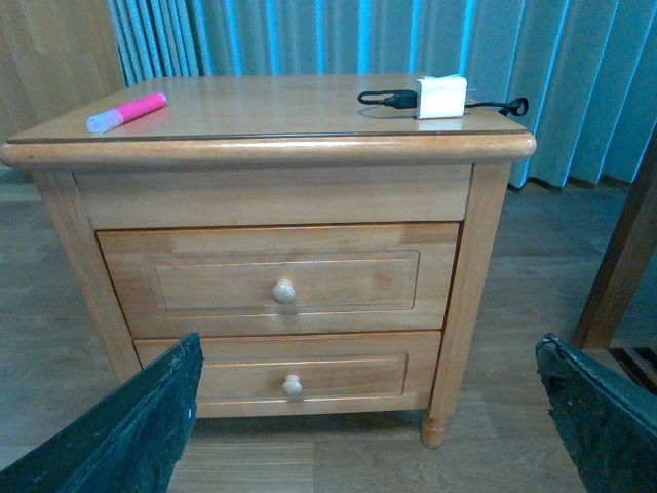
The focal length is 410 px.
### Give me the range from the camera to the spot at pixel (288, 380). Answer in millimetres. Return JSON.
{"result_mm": 524}

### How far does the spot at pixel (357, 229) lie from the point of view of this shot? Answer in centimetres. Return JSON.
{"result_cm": 41.9}

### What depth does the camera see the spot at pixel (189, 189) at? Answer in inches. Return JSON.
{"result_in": 15.2}

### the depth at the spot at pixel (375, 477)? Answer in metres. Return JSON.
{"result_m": 0.609}

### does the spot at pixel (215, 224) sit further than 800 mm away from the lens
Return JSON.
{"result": false}

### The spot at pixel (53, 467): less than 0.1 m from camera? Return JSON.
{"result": true}

